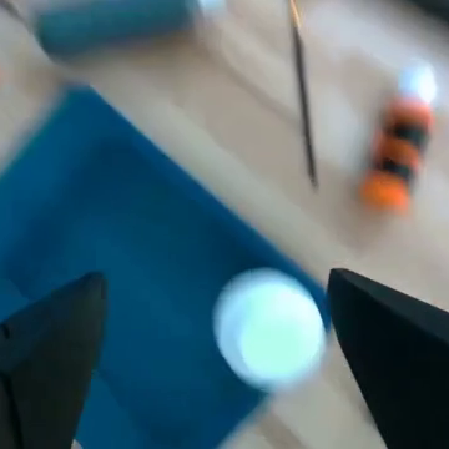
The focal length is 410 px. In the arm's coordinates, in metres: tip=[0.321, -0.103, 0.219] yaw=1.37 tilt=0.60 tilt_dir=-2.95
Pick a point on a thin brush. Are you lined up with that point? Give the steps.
Thin brush: pixel (294, 23)
Spot straight below the gripper: (255, 292)
Error right in the picture ≈ 0.026 m
Error up in the picture ≈ 0.231 m
Picture right, in the arm's axes = (cos(yaw), sin(yaw)) = (cos(1.37), sin(1.37)) = (0.199, 0.980)
Picture up, in the arm's axes = (-sin(yaw), cos(yaw)) = (-0.980, 0.199)
Move = error right · picture right + error up · picture up = 0.026 · (0.199, 0.980) + 0.231 · (-0.980, 0.199) = (-0.221, 0.071) m
Goal = tip + move = (0.321, -0.103) + (-0.221, 0.071) = (0.100, -0.032) m
Distance to move = √((-0.221)² + 0.071²) = 0.232 m
Lined up (within 0.02 m)? 0.232 ≥ 0.02, so no
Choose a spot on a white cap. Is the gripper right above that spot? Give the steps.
White cap: pixel (267, 324)
Spot straight below the gripper: (255, 292)
Error right in the picture ≈ 0.006 m
Error up in the picture ≈ -0.013 m
Picture right, in the arm's axes = (cos(yaw), sin(yaw)) = (cos(1.37), sin(1.37)) = (0.199, 0.980)
Picture up, in the arm's axes = (-sin(yaw), cos(yaw)) = (-0.980, 0.199)
Move = error right · picture right + error up · picture up = 0.006 · (0.199, 0.980) + (-0.013) · (-0.980, 0.199) = (0.014, 0.003) m
Goal = tip + move = (0.321, -0.103) + (0.014, 0.003) = (0.335, -0.100) m
Distance to move = √(0.014² + 0.003²) = 0.014 m
Lined up (within 0.02 m)? 0.014 < 0.02, so yes
